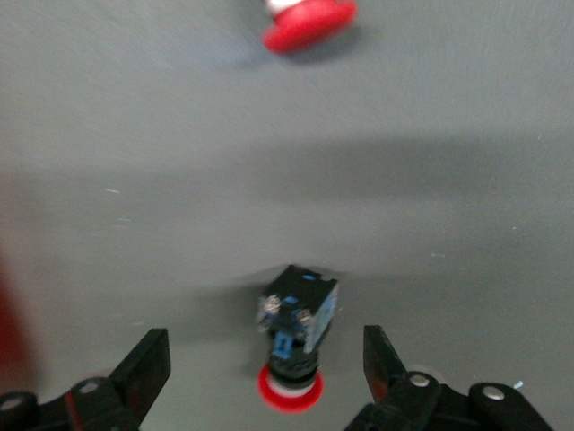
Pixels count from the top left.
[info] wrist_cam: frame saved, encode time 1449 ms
**Tell me the gap between the fingertips and the point at 298,315. Roughly is fine.**
The point at 298,315 is 0.02 m away.

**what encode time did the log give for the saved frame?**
the log gave an encode time of 1449 ms.

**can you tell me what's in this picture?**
a black two-fingered gripper is over a plain grey surface, with a small blocky black and blue thing with a red and white end near its fingers and part of a red and white object at the top edge.

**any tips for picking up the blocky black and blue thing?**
grip it gently by its sides

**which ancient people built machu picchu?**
the inca

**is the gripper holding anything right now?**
nothing, the fingers are open

